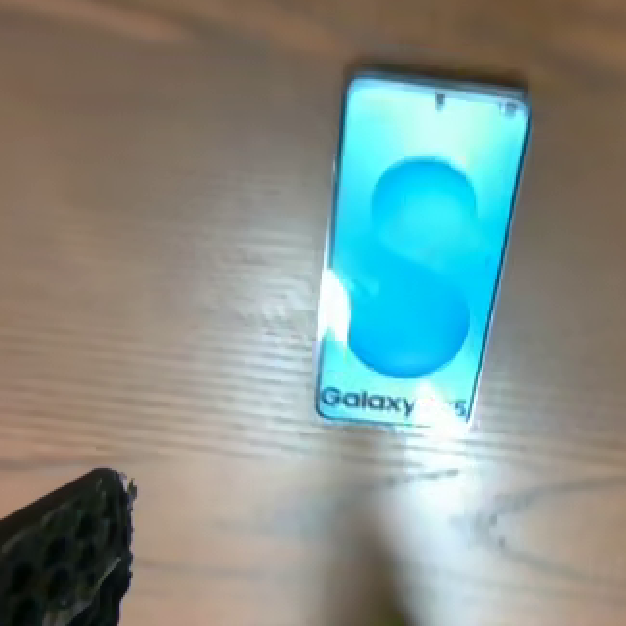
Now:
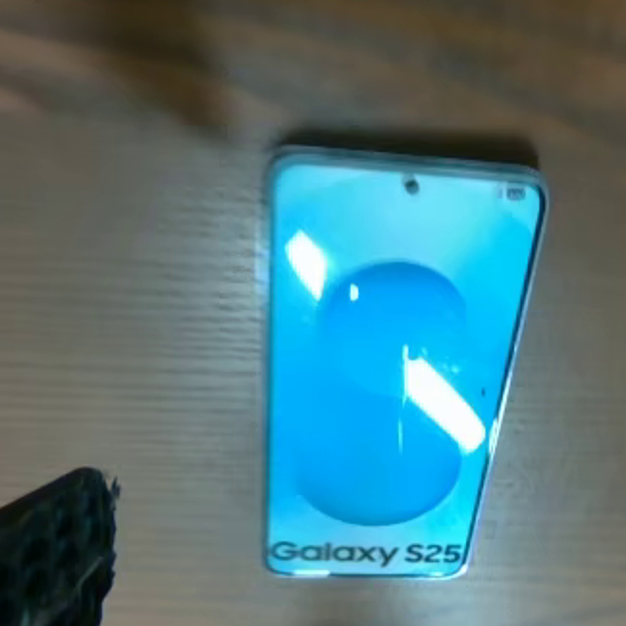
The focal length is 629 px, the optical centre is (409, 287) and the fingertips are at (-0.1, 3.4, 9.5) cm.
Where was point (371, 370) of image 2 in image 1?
[405, 244]
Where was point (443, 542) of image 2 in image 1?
[453, 397]
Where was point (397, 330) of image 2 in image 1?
[425, 213]
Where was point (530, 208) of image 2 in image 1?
[520, 121]
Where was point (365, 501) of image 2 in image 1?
[395, 355]
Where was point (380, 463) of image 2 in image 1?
[408, 321]
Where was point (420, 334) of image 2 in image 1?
[441, 217]
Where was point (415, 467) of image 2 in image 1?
[434, 325]
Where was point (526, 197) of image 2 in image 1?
[518, 112]
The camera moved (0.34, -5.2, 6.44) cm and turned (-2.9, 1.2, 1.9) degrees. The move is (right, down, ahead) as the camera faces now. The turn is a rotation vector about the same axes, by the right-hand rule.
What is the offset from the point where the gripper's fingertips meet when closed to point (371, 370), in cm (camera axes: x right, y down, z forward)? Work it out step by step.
Same point in image 1: (405, 244)
Lens distortion: small
With the camera's turn undone = (405, 244) rotated by (2.9, -1.2, -1.9) degrees = (390, 212)
Parallax in y = 212 - 370 = -158 px
Pixels from centre = 212 - 287 = -75 px
Depth = (focal length × move down - pixels from centre × move ahead) / parallax = (629 × (-5.2) - (-75) × 6.44) / (-158) = (-3270.8 - (-483)) / (-158) = -2787.8 / (-158) = 17.6 cm
Right of the camera = (x - centre x) × depth / focal length = (371 - 409) × 17.6 / 629 = -1.1 cm
Down from the camera = (y - centre y) × depth / focal length = (370 - 287) × 17.6 / 629 = 2.3 cm
Offset = (right, down, depth) - fingertips = (-1.1, 2.3, 17.6) - (-0.1, 3.4, 9.5) = (-1.0, -1.1, 8.1) cm
Would closing now pinch that exact spot? no
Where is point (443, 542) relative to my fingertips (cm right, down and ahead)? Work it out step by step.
Same point in image 1: (453, 397)
Lens distortion: small
With the camera's turn undone = (453, 397) rotated by (2.9, -1.2, -1.9) degrees = (443, 363)
Parallax in y = 363 - 542 = -179 px
Pixels from centre = 363 - 287 = 76 px
Depth = (focal length × move down - pixels from centre × move ahead) / parallax = (629 × (-5.2) - 76 × 6.44) / (-179) = (-3270.8 - 489.44) / (-179) = -3760.24 / (-179) = 21.0 cm
Right of the camera = (x - centre x) × depth / focal length = (443 - 409) × 21.0 / 629 = 1.1 cm
Down from the camera = (y - centre y) × depth / focal length = (542 - 287) × 21.0 / 629 = 8.5 cm
Offset = (right, down, depth) - fingertips = (1.1, 8.5, 21.0) - (-0.1, 3.4, 9.5) = (1.2, 5.1, 11.5) cm
Would closing now pinch that exact spot? no
